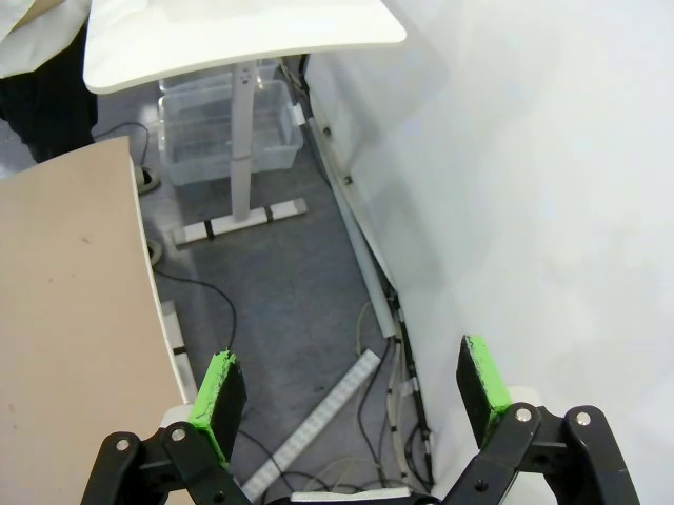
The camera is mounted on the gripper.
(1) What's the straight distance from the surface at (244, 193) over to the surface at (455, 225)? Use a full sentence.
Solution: The vector from the surface at (244, 193) to the surface at (455, 225) has a length of 0.652 m.
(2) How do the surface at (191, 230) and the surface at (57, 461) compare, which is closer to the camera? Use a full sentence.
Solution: Between the surface at (191, 230) and the surface at (57, 461), the lens is nearest to the surface at (57, 461).
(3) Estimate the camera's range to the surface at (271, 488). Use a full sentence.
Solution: In this image, the depth of the surface at (271, 488) is roughly 1.045 m.
